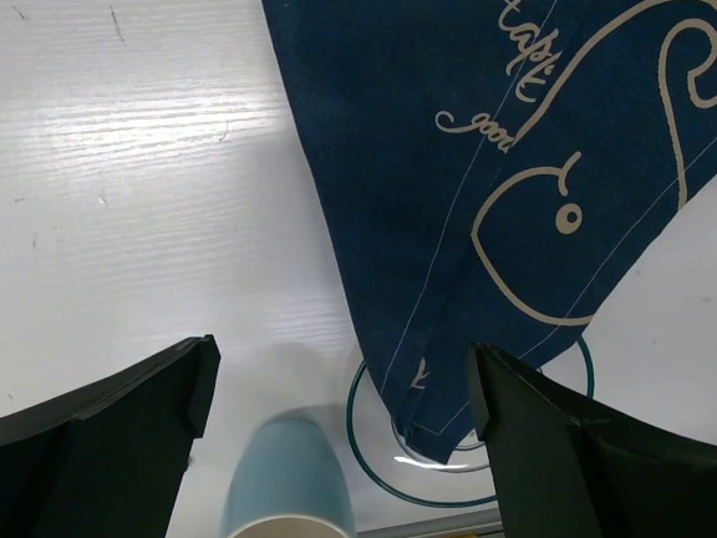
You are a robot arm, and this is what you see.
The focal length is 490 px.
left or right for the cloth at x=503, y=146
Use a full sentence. The side of the gripper that the cloth is on is the right.
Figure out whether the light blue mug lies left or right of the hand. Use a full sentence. To reach the light blue mug, the hand has to go left.
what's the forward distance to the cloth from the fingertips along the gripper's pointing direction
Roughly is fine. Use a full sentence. The cloth lies ahead of the gripper tips, along the gripper axis, by 18 centimeters.
